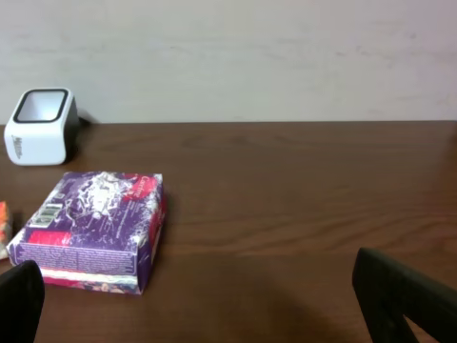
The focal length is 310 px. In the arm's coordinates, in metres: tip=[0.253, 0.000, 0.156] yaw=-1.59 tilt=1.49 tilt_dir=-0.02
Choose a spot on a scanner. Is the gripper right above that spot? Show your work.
Scanner: at (40, 126)
Going straight down, the gripper lands: below the picture
Offset right in the picture: about -0.220 m
Offset up in the picture: about 0.354 m
Picture right, in the arm's axes = (cos(yaw), sin(yaw)) = (cos(-1.59), sin(-1.59)) = (-0.019, -1.000)
Picture up, in the arm's axes = (-sin(yaw), cos(yaw)) = (1.000, -0.019)
Move = offset right * picture right + offset up * picture up = -0.220 * (-0.019, -1.000) + 0.354 * (1.000, -0.019) = (0.358, 0.213) m
Goal = tip + move = (0.253, 0.000) + (0.358, 0.213) = (0.611, 0.213) m
Length of the move = sqrt(0.358^2 + 0.213^2) = 0.417 m
Lined up (within 0.02 m)? 0.417 >= 0.02, so no
